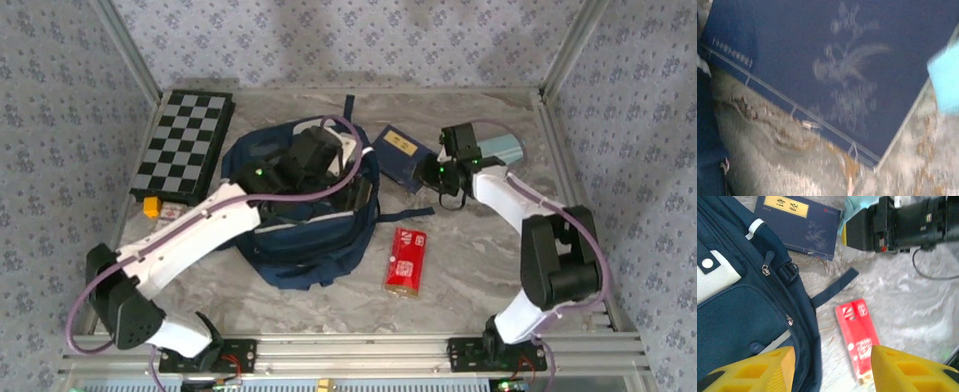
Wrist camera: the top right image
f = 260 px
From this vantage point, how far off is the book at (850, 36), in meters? The book at (850, 36) sits about 0.165 m away.
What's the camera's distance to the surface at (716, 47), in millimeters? About 220 mm.
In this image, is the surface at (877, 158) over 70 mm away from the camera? Yep.
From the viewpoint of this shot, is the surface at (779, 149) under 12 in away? Yep.
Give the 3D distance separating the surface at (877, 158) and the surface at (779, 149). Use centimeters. It comes to 8.1 cm.
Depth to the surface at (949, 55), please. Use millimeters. Roughly 100 mm.
